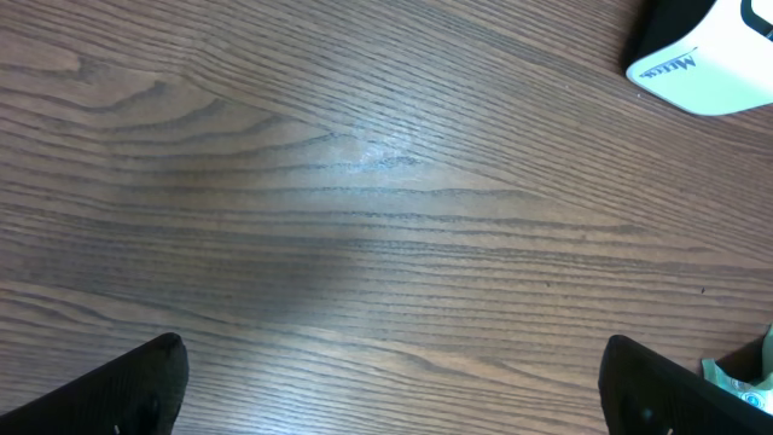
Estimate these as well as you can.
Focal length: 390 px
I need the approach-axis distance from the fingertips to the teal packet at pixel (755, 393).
Roughly 15.1 centimeters.
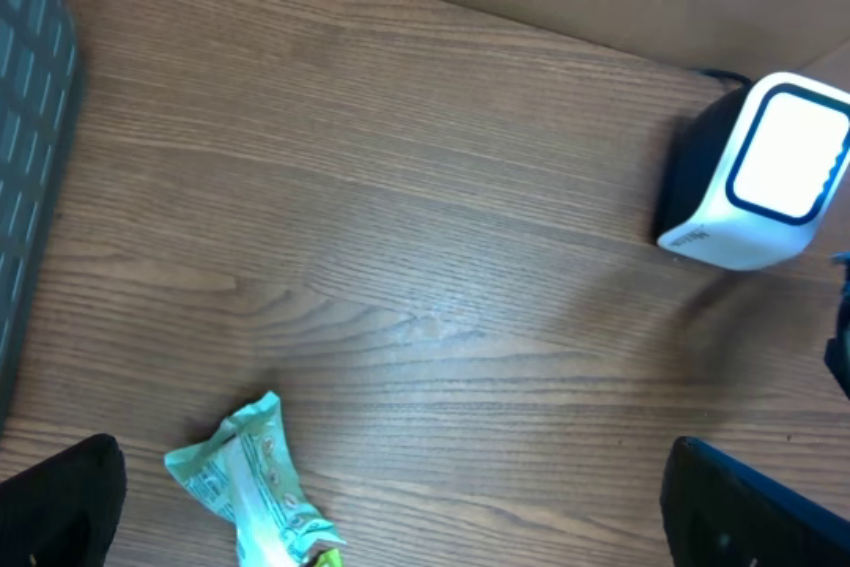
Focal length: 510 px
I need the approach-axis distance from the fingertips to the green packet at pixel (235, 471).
Roughly 16.0 centimeters.
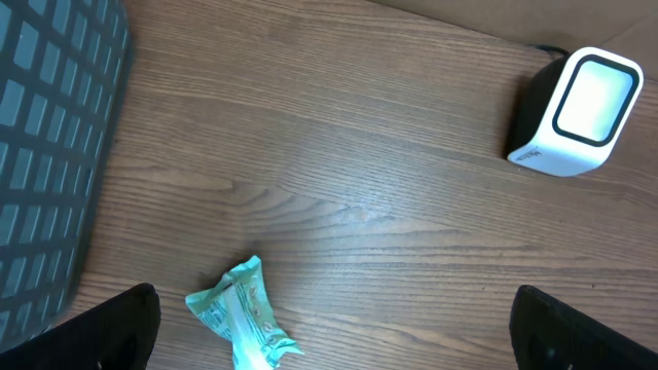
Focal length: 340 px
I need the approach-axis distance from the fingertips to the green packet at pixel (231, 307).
Roughly 15.9 centimeters.
